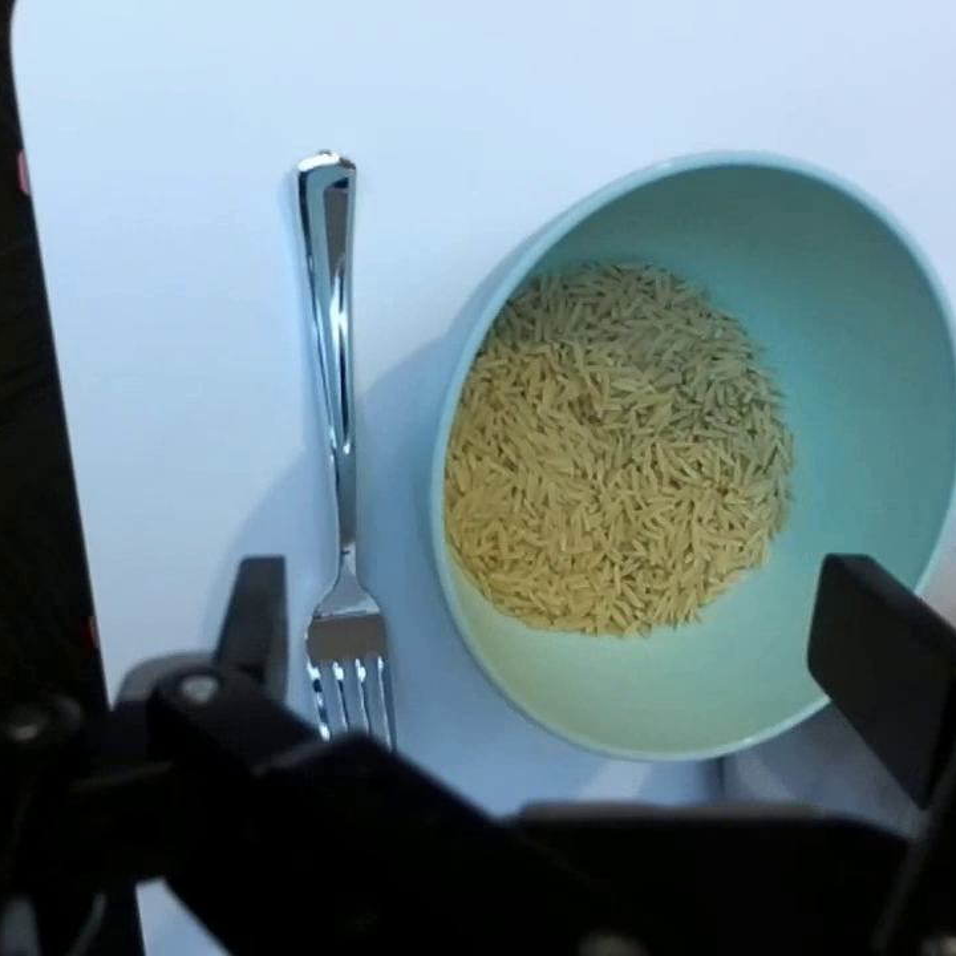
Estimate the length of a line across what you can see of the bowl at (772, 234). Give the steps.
Physical size ≈ 15.8 cm
Edges: (618, 756), (779, 157)
Size in pixels = sqrt((779 - 618)^2 + (756 - 157)^2) = 620 px
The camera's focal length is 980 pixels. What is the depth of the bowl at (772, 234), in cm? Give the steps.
Depth = focal length * physical size / size in pixels = 980 * 15.8 / 620 = 25.0 cm
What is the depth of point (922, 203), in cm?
33.0
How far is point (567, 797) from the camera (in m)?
0.330
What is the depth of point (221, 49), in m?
0.257
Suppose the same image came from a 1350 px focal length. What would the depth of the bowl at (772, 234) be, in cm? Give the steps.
Depth = focal length * physical size / size in pixels = 1350 * 15.8 / 620 = 34.4 cm
